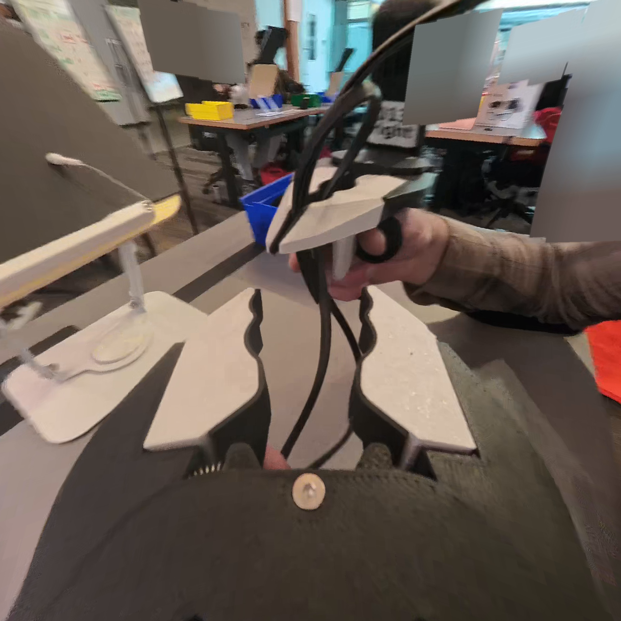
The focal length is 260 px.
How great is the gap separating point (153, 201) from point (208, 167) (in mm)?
4127

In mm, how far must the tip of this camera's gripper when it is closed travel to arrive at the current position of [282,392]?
217

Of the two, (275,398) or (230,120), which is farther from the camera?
(230,120)

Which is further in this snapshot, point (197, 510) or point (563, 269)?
point (563, 269)

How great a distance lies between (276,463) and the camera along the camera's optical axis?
259 mm

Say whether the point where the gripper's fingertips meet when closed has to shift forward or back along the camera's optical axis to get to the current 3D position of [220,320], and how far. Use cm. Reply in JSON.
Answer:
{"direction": "back", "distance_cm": 4.2}

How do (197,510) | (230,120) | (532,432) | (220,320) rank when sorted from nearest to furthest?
1. (197,510)
2. (220,320)
3. (532,432)
4. (230,120)

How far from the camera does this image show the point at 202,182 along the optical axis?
324.7cm

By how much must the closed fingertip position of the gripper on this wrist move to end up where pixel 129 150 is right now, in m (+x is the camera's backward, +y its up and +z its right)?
(-0.192, 0.195, -0.233)

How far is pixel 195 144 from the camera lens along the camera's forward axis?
8.953 feet

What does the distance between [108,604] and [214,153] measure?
521.2 centimetres

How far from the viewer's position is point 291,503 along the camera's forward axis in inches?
1.88

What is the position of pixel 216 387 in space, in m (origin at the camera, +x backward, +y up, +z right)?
(-0.074, -0.022, -0.027)

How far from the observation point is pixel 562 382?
33.2cm

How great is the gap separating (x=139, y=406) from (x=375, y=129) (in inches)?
9.43

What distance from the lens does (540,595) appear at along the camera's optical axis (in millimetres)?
38

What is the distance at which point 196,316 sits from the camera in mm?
419

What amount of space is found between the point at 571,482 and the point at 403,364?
31.8cm

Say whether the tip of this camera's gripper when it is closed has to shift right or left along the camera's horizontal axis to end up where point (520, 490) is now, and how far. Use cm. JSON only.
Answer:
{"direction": "right", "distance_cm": 4.2}

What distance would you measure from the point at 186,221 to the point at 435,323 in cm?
256.3

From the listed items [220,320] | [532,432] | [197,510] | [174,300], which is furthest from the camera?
[174,300]

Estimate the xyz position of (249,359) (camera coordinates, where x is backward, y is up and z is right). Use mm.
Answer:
(-83, -16, -19)

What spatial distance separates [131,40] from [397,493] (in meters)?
1.84

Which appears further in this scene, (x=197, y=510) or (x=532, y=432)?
(x=532, y=432)

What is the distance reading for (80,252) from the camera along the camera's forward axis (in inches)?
10.02

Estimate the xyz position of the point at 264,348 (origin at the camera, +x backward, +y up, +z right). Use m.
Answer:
(-0.375, -0.055, -0.067)

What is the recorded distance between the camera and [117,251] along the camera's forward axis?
202.0 cm
